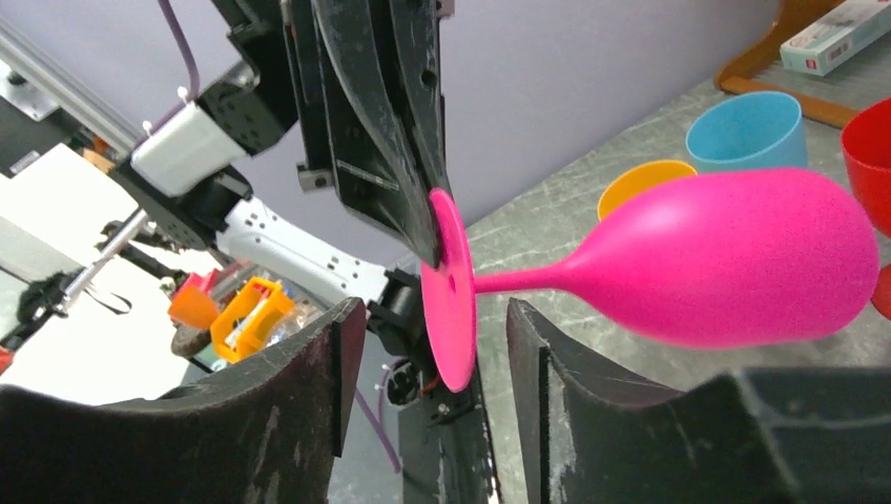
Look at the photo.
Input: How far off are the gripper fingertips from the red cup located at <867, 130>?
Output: The red cup located at <867, 130> is located 35.0 centimeters from the end effector's fingertips.
